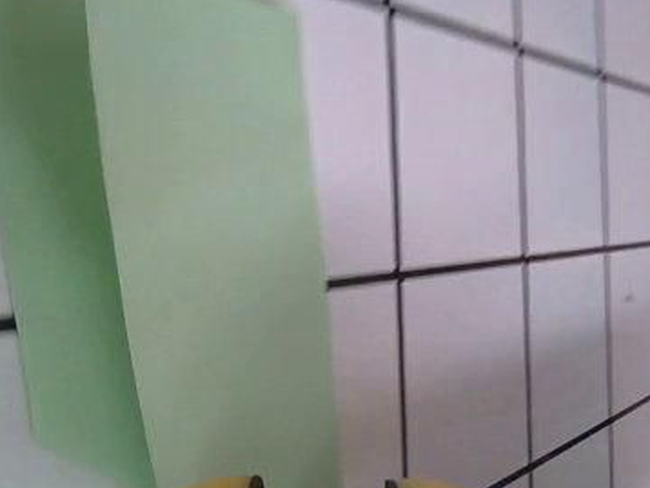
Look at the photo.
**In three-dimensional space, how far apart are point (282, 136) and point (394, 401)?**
The distance is about 109 mm.

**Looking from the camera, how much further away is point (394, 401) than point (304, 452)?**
It's 37 mm farther away.

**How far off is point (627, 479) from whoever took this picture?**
It's 438 mm away.

